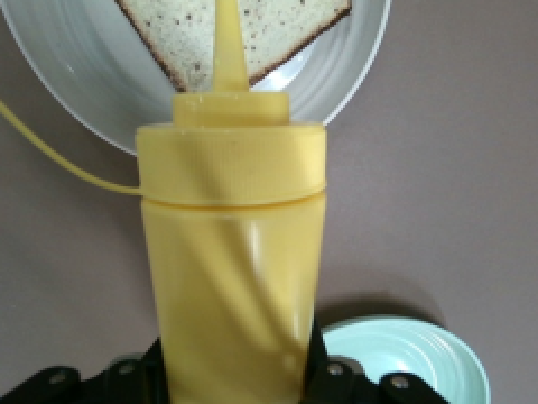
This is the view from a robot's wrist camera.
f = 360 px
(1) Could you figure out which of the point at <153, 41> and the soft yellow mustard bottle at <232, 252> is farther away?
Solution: The point at <153, 41> lies farther out.
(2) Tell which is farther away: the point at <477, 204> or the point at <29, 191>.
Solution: The point at <477, 204>, I'd say.
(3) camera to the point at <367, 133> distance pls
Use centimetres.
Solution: 23.8 centimetres, roughly.
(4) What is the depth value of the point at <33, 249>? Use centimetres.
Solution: Estimated at 23.4 centimetres.
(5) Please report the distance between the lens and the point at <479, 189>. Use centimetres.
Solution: 25.8 centimetres.
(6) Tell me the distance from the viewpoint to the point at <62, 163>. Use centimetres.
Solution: Roughly 22.2 centimetres from the viewpoint.
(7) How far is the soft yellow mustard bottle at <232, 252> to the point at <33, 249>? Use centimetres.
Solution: They're about 20.6 centimetres apart.
